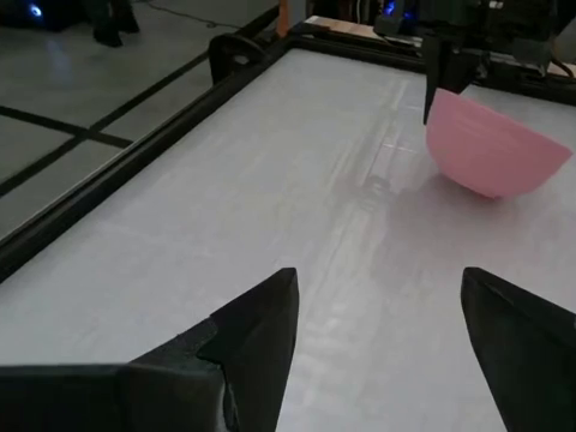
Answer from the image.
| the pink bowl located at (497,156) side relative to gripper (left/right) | Right. |
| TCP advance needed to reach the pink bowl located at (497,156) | 25.2 cm. |
